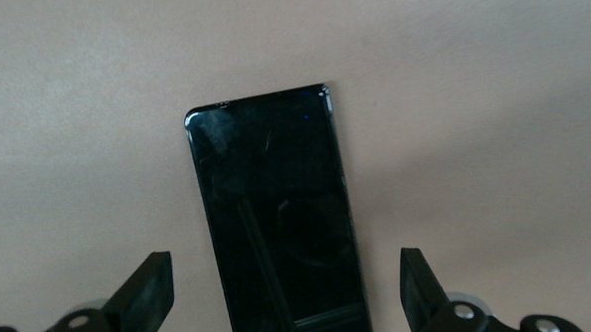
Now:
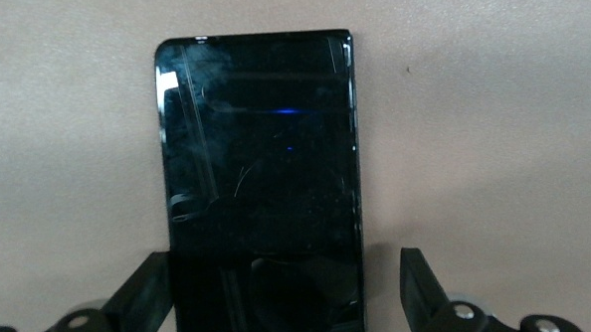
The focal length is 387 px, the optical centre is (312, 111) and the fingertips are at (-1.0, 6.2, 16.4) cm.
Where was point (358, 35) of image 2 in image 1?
[334, 82]
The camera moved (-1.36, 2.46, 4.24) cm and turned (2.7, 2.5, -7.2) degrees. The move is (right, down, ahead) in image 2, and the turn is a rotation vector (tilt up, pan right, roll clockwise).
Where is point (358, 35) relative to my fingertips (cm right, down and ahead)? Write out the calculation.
Same point in image 1: (334, 82)
Lens distortion: small
With the camera's turn undone = (334, 82) rotated by (-2.7, -2.5, 7.2) degrees = (319, 102)
Parallax in y = 102 − 35 = 67 px
Pixels from centre = 102 − 111 = -9 px
Depth = (focal length × move down − pixels from centre × move ahead) / parallax = (387 × 2.46 − (-9) × 4.24) / 67 = (952.02 − (-38.16)) / 67 = 990.18 / 67 = 14.8 cm
Right of the camera = (x − centre x) × depth / focal length = (358 − 312) × 14.8 / 387 = 1.8 cm
Down from the camera = (y − centre y) × depth / focal length = (35 − 111) × 14.8 / 387 = -2.9 cm
From the fingertips = (right, down, depth) − fingertips = (1.8, -2.9, 14.8) − (-1.0, 6.2, 16.4) = (2.8, -9.1, -1.6) cm
Between the fingers? no
